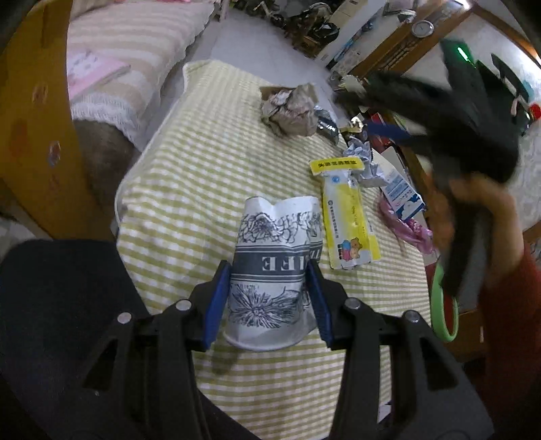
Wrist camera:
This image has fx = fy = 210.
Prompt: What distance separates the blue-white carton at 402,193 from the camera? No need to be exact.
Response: Approx. 30 centimeters.

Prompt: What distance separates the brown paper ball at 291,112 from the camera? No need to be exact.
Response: Approx. 24 centimeters.

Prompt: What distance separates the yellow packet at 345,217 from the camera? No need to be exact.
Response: Approx. 23 centimeters.

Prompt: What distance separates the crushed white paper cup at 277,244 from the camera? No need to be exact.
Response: Approx. 10 centimeters.

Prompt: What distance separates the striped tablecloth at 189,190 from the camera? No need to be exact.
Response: Approx. 17 centimeters.

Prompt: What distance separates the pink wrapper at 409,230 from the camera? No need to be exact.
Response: Approx. 31 centimeters.

